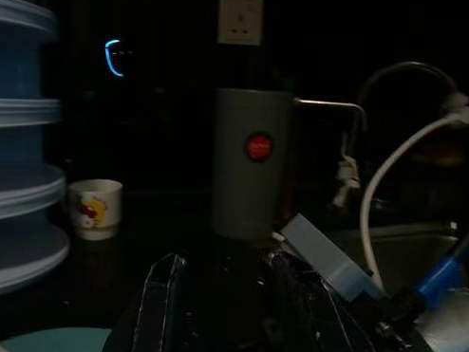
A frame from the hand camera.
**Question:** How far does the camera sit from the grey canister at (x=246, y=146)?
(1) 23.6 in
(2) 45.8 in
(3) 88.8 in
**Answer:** 1

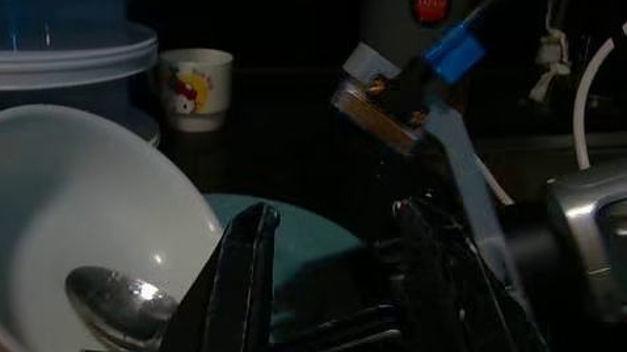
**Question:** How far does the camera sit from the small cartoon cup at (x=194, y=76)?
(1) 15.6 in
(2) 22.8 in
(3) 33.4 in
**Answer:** 2

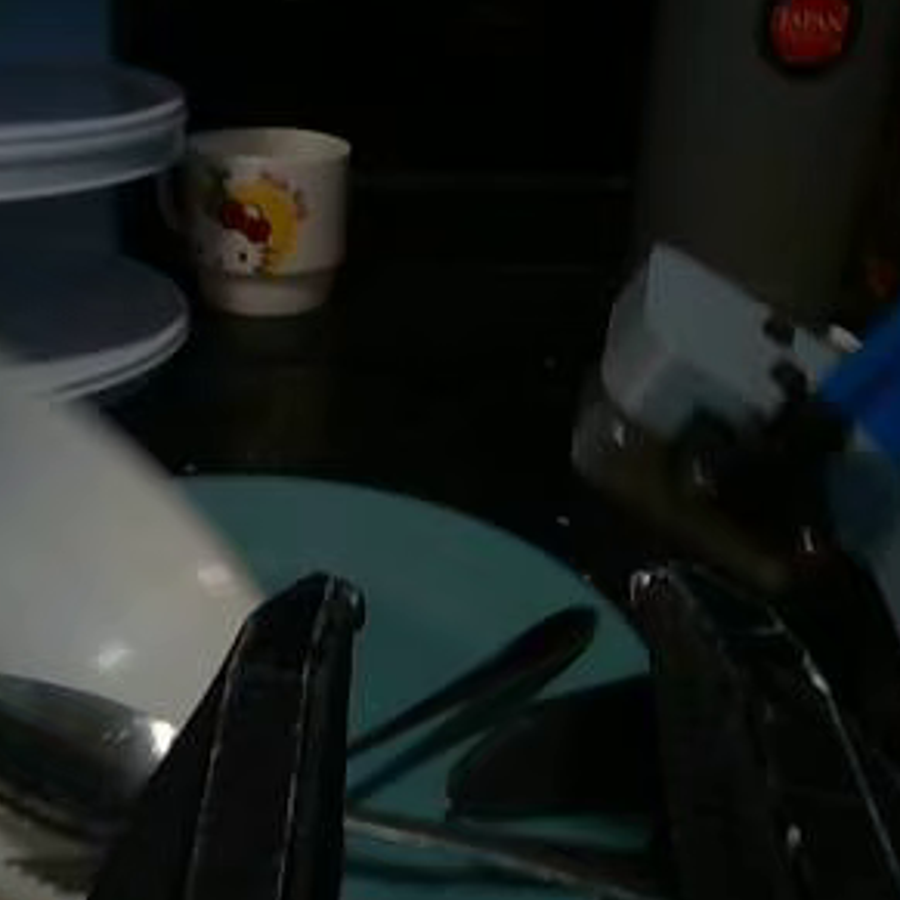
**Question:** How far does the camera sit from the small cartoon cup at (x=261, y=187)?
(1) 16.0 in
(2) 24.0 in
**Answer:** 2

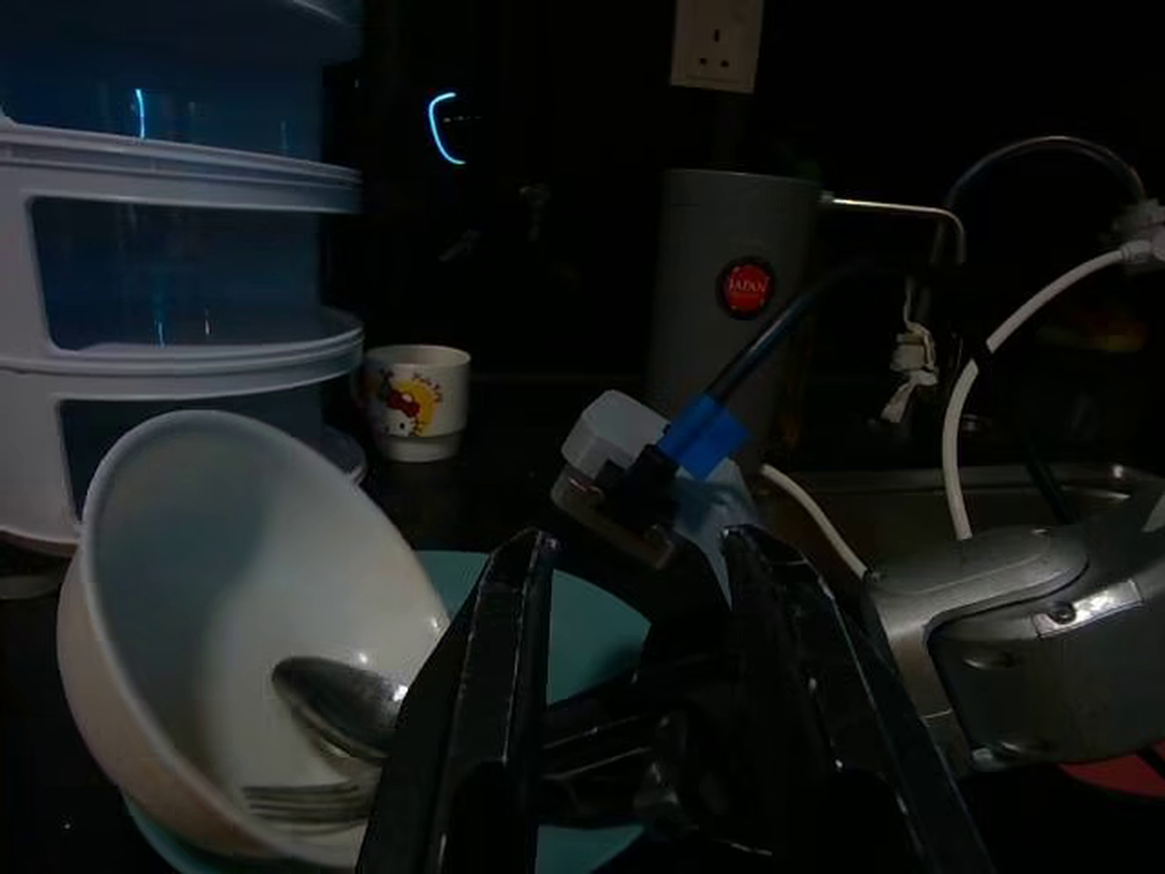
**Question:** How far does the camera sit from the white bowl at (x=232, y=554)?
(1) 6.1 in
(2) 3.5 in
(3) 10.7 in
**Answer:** 3

